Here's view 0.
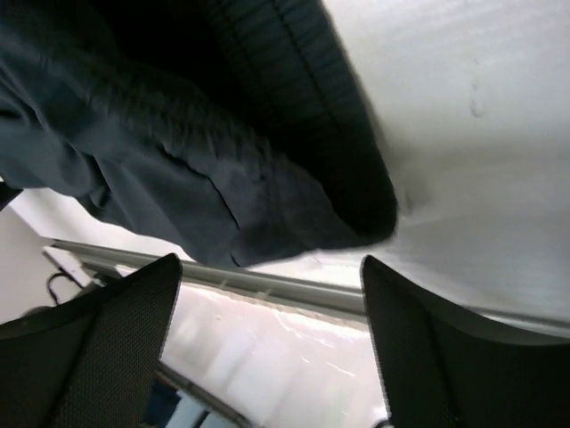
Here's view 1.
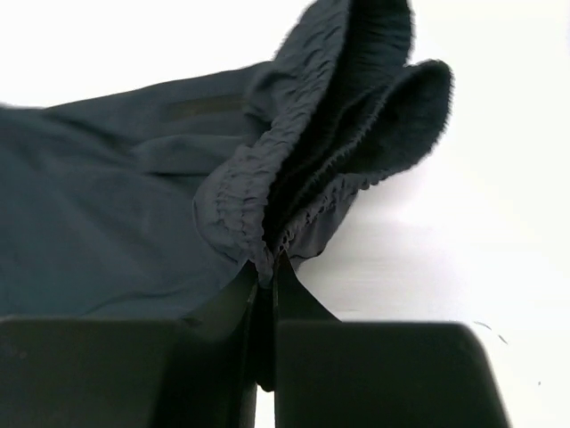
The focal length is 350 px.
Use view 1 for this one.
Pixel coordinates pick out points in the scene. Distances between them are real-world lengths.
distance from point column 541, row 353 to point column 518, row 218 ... 126 mm.
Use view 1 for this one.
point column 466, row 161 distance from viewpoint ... 278 mm.
